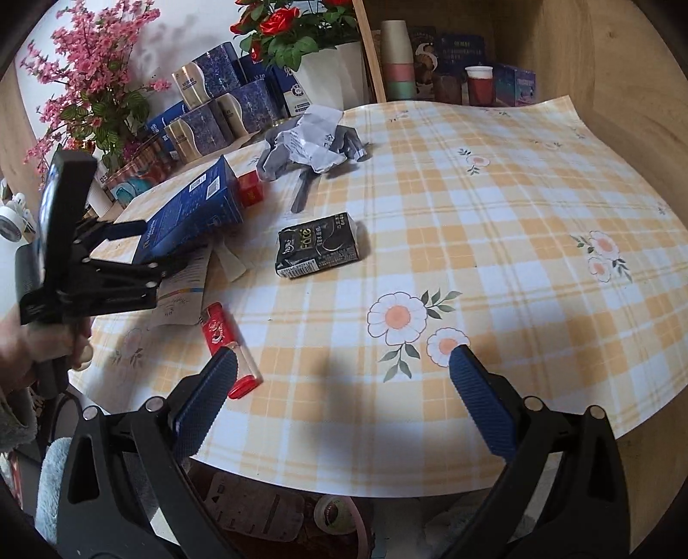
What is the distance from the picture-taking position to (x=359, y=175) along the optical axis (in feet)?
0.97

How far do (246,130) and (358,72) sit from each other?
433 millimetres

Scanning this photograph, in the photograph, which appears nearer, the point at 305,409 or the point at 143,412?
the point at 143,412

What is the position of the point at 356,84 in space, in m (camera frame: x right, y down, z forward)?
(0.026, -0.410, 0.460)

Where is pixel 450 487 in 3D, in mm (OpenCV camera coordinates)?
(53, 106, 93)

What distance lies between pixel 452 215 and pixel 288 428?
0.21 meters

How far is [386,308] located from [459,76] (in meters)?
0.59

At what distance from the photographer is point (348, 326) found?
6.76 inches

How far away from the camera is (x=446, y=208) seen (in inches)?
8.89

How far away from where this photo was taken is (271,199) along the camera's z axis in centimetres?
30.9

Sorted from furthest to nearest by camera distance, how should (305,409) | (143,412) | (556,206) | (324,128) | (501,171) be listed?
1. (324,128)
2. (501,171)
3. (556,206)
4. (305,409)
5. (143,412)

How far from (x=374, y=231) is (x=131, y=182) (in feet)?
2.79

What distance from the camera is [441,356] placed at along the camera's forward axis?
0.14 m

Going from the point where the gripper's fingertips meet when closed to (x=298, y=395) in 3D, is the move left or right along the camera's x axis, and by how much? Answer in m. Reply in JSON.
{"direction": "left", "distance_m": 0.029}

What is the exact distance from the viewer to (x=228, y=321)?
0.19 metres

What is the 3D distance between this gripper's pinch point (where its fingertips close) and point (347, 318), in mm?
47

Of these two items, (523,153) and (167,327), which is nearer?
(167,327)

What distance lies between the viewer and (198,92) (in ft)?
1.90

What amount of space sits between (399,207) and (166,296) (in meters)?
0.24

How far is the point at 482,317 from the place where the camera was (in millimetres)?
151

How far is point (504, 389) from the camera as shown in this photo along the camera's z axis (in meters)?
0.07

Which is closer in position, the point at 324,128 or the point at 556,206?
the point at 556,206

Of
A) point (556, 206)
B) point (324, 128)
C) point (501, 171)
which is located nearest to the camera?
point (556, 206)

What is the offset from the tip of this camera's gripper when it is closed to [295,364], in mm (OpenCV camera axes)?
(-32, 20, 32)

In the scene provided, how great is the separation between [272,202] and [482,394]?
11.54 inches

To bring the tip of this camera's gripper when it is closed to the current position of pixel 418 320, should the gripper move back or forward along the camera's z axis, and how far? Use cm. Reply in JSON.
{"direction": "forward", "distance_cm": 3.2}

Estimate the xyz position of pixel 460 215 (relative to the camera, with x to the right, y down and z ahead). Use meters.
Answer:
(0.103, -0.054, 0.216)
